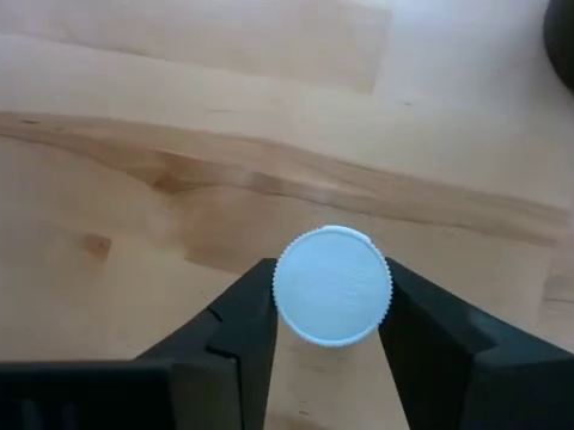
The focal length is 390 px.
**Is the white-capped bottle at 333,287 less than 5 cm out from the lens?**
no

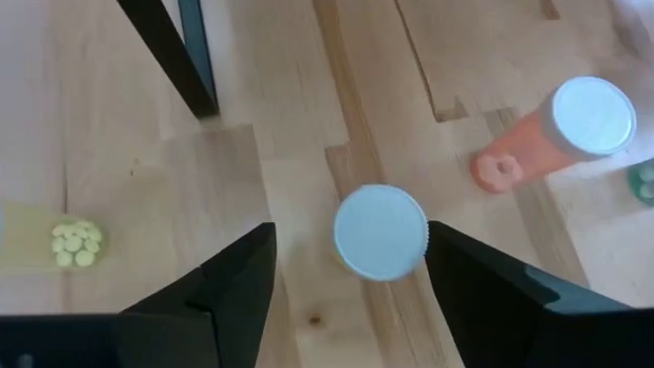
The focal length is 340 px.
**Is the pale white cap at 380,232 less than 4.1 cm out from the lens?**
no

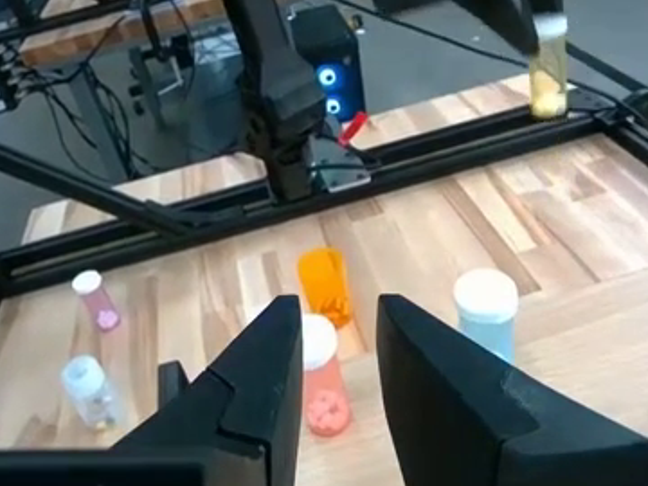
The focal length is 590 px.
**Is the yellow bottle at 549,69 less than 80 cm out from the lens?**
yes

